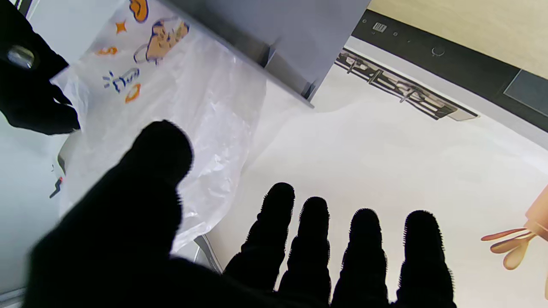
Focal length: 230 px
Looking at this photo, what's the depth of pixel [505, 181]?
407 mm
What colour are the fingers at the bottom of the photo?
Black
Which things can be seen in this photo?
Black fingers, a translucent plastic bag with cartoon prints, a grey panel, a black strip and a pale surface with printed pictures are in view.
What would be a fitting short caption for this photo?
Black gripper fingers near a plastic bag
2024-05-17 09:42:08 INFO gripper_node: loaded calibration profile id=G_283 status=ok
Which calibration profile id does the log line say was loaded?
G_283
